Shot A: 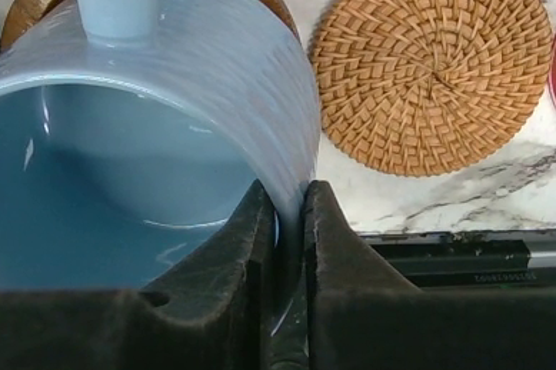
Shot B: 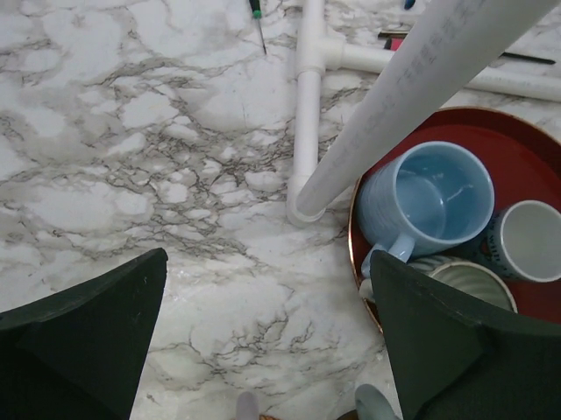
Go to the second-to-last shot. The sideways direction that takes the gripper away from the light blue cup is right.
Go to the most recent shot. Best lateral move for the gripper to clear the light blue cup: left.
